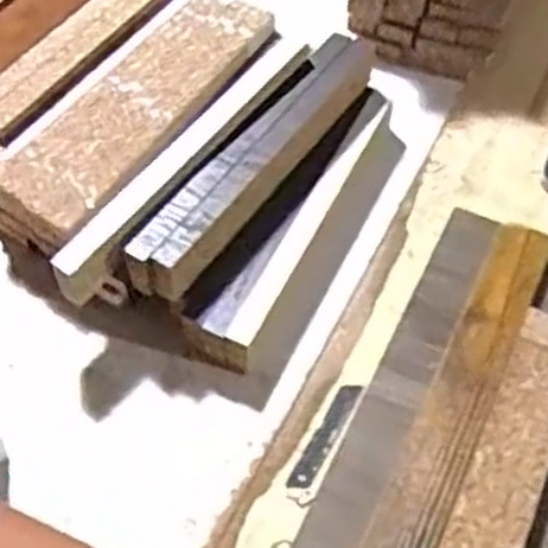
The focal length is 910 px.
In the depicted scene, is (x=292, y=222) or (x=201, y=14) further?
(x=201, y=14)

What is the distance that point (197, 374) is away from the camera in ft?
2.500

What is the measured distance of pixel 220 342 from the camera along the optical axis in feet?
2.464

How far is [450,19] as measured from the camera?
35.22 inches

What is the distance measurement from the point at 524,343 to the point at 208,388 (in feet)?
0.833

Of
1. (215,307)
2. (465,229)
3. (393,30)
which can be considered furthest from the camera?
(393,30)

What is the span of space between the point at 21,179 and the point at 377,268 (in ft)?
1.057

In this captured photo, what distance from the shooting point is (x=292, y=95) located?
0.795 m

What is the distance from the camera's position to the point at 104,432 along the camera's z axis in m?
0.745

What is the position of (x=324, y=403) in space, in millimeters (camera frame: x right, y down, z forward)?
(39, 103, 753)

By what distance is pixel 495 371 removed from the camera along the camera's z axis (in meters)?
0.735

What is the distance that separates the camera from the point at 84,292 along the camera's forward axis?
72.9 cm

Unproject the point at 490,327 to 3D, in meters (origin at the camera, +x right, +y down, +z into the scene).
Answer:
(0.173, 0.042, 0.761)

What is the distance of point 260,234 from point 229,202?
4.8 centimetres

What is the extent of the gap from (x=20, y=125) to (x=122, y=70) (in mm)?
129

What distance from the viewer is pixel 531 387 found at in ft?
2.380

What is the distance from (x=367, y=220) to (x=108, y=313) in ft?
0.816

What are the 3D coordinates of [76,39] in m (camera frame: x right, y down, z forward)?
(-0.210, -0.249, 0.936)

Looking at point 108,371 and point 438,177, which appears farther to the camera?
point 438,177

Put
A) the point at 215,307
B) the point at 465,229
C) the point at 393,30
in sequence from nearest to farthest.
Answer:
the point at 215,307 < the point at 465,229 < the point at 393,30

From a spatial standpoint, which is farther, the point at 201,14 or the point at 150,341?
the point at 201,14

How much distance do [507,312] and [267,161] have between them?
0.230 meters

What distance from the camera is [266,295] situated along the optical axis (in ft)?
2.482
